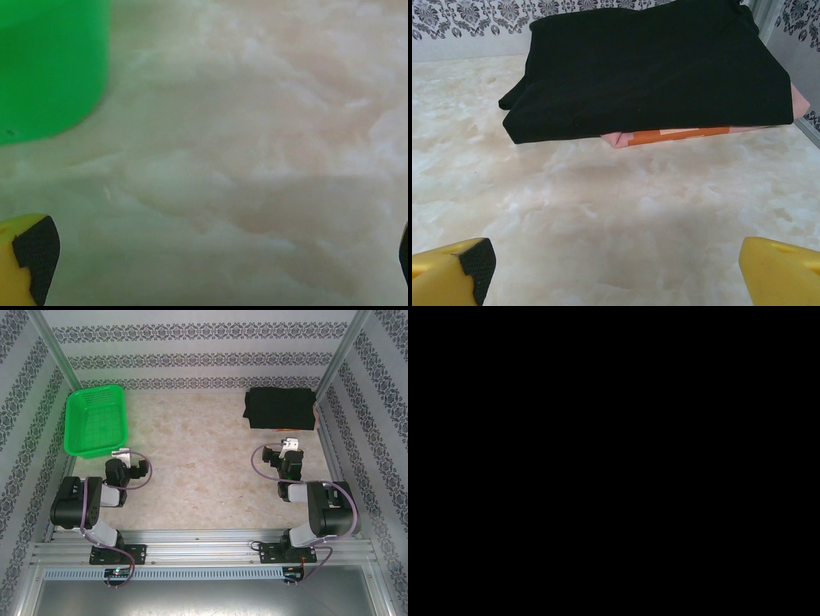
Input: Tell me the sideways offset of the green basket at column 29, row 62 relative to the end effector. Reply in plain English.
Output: Close to 6.0 cm left.
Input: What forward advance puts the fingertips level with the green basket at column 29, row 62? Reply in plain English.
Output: 2.9 cm ahead.
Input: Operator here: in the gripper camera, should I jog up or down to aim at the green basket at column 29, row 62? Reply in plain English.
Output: Up, as the camera sees it.
